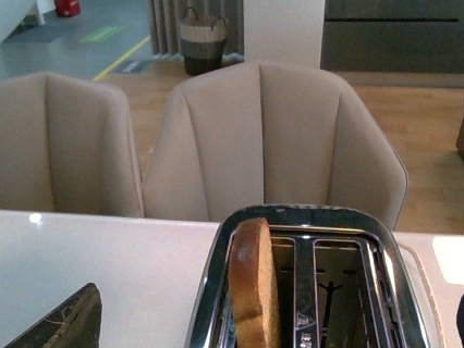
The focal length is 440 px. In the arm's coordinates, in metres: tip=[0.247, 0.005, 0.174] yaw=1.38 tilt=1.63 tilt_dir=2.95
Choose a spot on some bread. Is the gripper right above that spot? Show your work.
Bread: at (254, 302)
Spot straight below the gripper: below the picture
Gap right in the picture ≈ -0.003 m
Gap up in the picture ≈ 0.120 m
Picture right, in the arm's axes = (cos(yaw), sin(yaw)) = (cos(1.38), sin(1.38)) = (0.190, 0.982)
Picture up, in the arm's axes = (-sin(yaw), cos(yaw)) = (-0.982, 0.190)
Move = gap right · picture right + gap up · picture up = -0.003 · (0.190, 0.982) + 0.120 · (-0.982, 0.190) = (-0.118, 0.020) m
Goal = tip + move = (0.247, 0.005) + (-0.118, 0.020) = (0.129, 0.025) m
Distance to move = √((-0.118)² + 0.020²) = 0.120 m
Lined up (within 0.02 m)? 0.120 ≥ 0.02, so no
